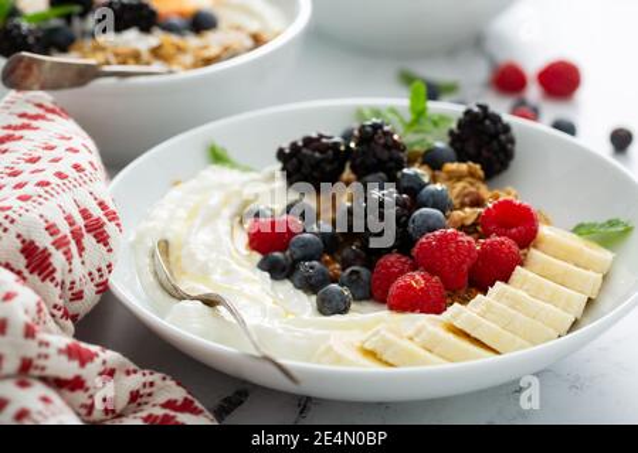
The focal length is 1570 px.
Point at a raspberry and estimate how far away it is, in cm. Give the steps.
Pixel: (447, 256)
Endpoints: (421, 238), (467, 272)
Size in the image = √((467 − 421)² + (272 − 238)²) = 57 px
Physical size ≈ 2.2 cm
Depth = focal length × physical size ÷ size in the image = 1570 × 2.2 ÷ 57 = 60.6 cm
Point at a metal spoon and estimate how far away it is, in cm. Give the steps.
Pixel: (209, 302)
Endpoints: (153, 255), (298, 380)
Size in the image = √((298 − 153)² + (380 − 255)²) = 191 px
Physical size ≈ 7.6 cm
Depth = focal length × physical size ÷ size in the image = 1570 × 7.6 ÷ 191 = 62.5 cm
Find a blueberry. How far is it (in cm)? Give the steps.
Pixel: (311, 276)
Endpoints: (291, 276), (329, 276)
Size in the image = 329 − 291 = 38 px
Physical size ≈ 1.5 cm
Depth = focal length × physical size ÷ size in the image = 1570 × 1.5 ÷ 38 = 62.0 cm
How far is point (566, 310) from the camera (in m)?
0.598
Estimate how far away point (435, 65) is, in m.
0.873
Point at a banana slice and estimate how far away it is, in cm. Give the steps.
Pixel: (532, 307)
Endpoints: (491, 288), (570, 326)
Size in the image = √((570 − 491)² + (326 − 288)²) = 88 px
Physical size ≈ 3.3 cm
Depth = focal length × physical size ÷ size in the image = 1570 × 3.3 ÷ 88 = 58.9 cm
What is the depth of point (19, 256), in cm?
54.7
